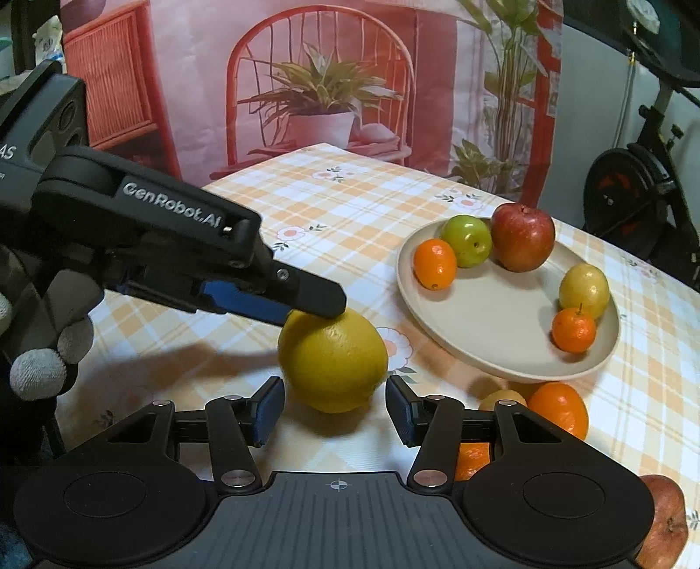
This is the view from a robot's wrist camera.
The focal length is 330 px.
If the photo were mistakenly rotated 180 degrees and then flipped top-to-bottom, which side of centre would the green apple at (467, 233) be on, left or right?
Left
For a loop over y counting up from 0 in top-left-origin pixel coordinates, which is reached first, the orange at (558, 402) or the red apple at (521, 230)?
The red apple
